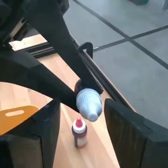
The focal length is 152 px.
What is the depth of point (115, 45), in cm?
210.0
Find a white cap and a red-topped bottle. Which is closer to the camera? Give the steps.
White cap: pixel (88, 105), depth ~ 10.2 cm
Red-topped bottle: pixel (79, 133), depth ~ 32.3 cm
Compare the depths: 10.2 < 32.3
Closer: white cap
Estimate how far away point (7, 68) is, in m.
0.106
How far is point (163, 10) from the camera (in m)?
2.688
